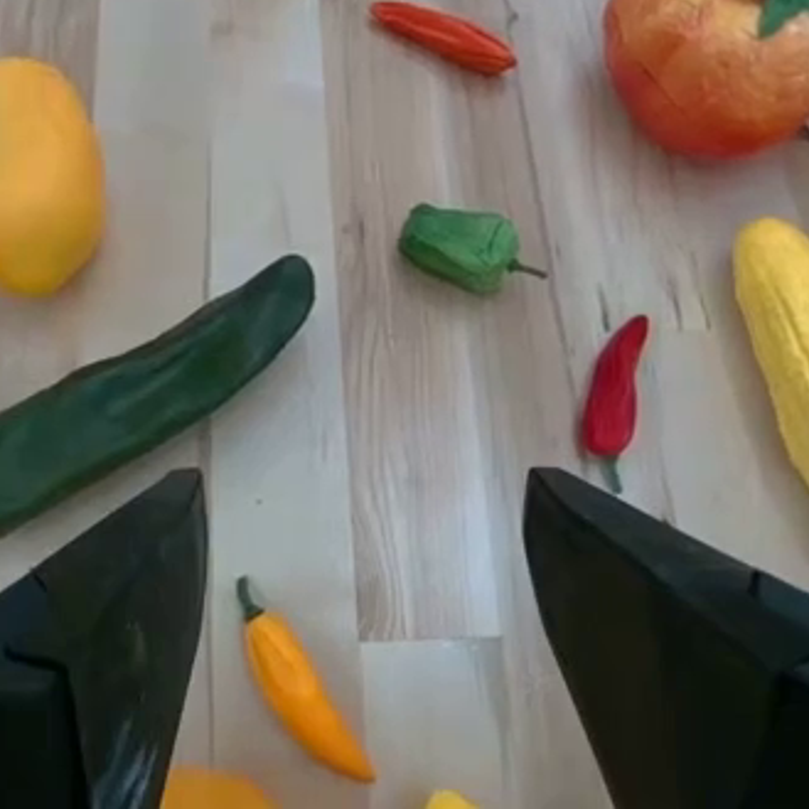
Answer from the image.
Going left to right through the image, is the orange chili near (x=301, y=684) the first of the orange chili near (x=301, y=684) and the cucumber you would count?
No.
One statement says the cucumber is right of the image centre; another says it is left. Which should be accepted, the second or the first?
The second.
